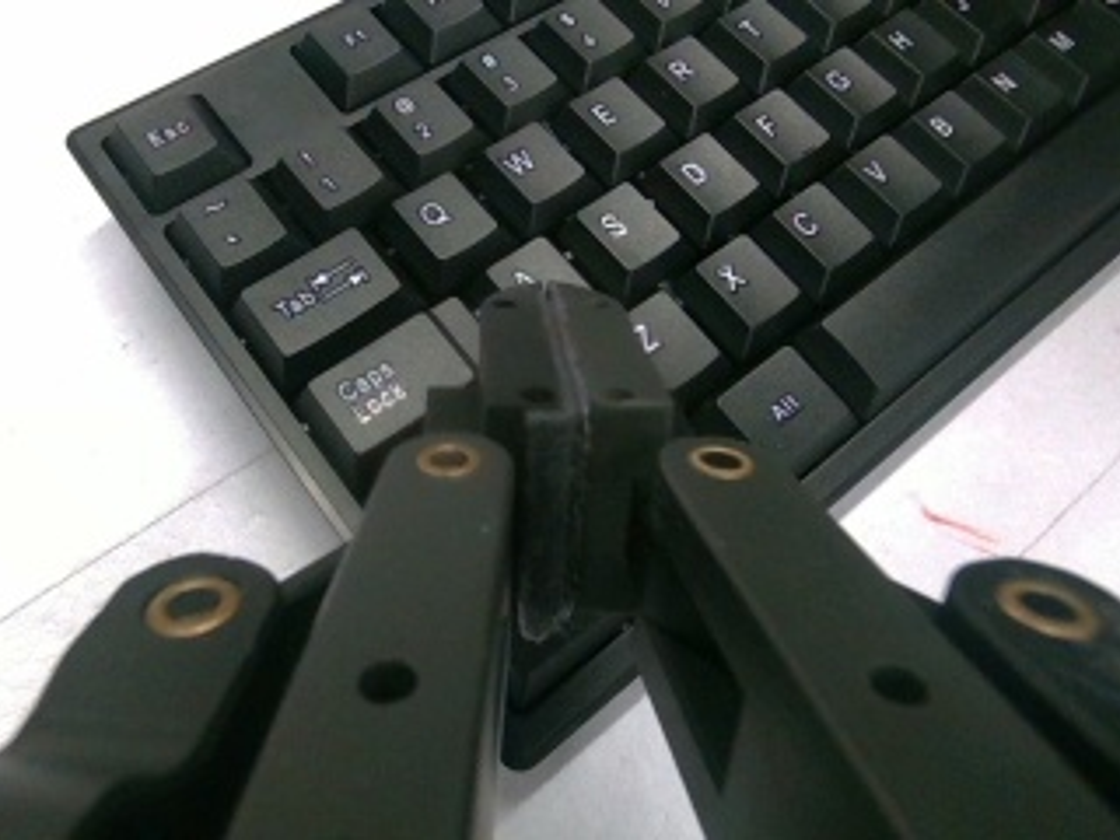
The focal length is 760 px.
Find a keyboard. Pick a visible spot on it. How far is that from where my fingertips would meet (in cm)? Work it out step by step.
Where the fingertips would meet: at (523, 386), depth: about 10.8 cm
Keyboard: at (729, 194), depth: about 12.9 cm
Forward = object depth - fingertip depth = 12.9 - 10.8 = 2.1 cm
Right of the fingertips: about 3.6 cm
Down from the fingertips: about -3.4 cm
Distance = sqrt(forward^2 + right^2 + down^2) = sqrt(2.1^2 + 3.6^2 + (-3.4)^2) = 5.4 cm
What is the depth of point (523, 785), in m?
0.110
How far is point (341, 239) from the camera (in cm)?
12.1
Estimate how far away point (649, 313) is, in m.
0.120
